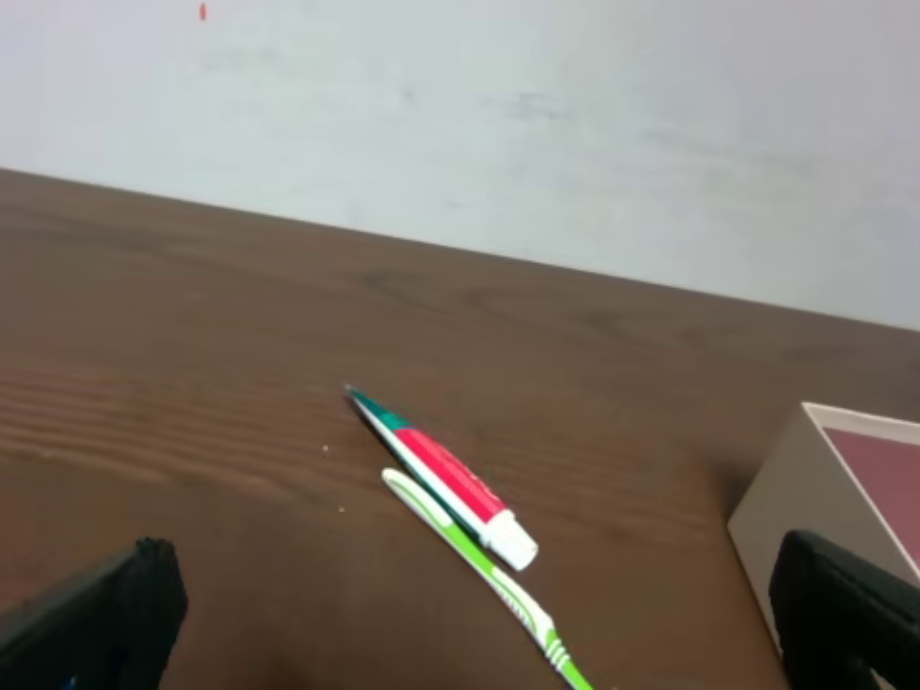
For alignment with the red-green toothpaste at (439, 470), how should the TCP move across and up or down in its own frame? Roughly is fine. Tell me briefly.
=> It's 12 millimeters left and 130 millimeters down.
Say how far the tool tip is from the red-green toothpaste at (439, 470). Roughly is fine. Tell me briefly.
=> About 234 millimeters.
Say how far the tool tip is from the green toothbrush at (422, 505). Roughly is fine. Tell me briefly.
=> About 228 millimeters.
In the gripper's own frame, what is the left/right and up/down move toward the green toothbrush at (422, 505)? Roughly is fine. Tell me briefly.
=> Go 20 millimeters left and 140 millimeters down.
